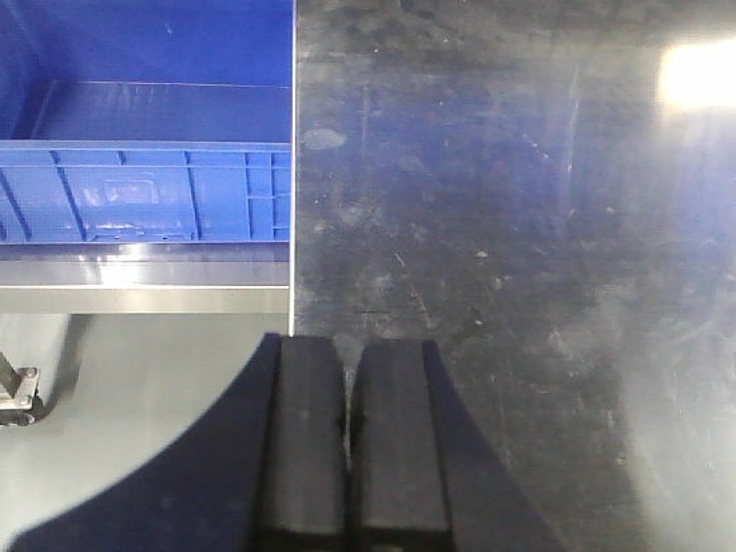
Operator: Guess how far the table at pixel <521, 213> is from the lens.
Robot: I'd estimate 13.4 inches.
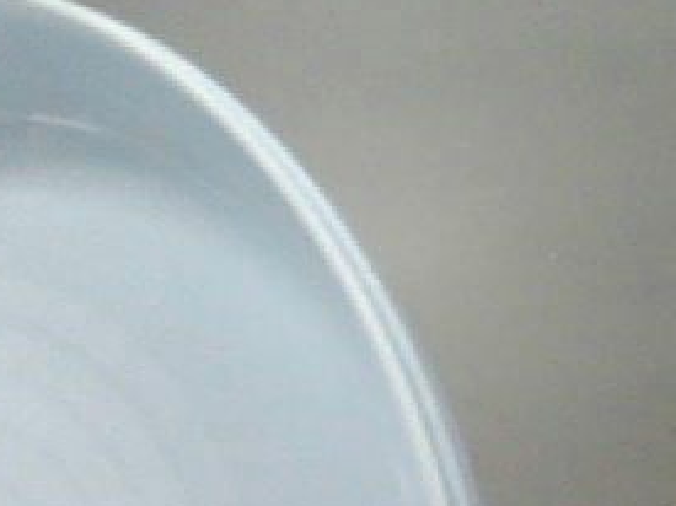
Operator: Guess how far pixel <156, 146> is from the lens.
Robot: I'd estimate 5.8 inches.
